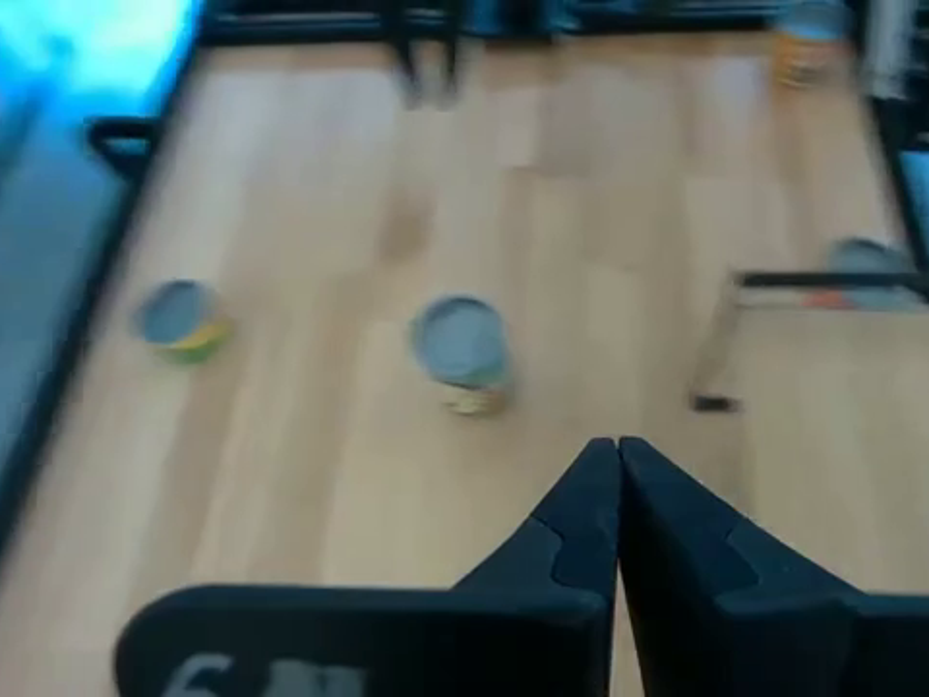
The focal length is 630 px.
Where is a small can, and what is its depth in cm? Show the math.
Position in the image: (184, 326)
Opposite edges: (152, 292), (216, 348)
Size in the image = √((216 - 152)² + (348 - 292)²) = 85 px
Physical size ≈ 7.4 cm
Distance = focal length × physical size / size in the image = 630 × 7.4 / 85 = 54.8 cm
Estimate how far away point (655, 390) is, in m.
0.500
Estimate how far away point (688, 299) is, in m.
0.536
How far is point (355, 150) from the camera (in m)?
0.637
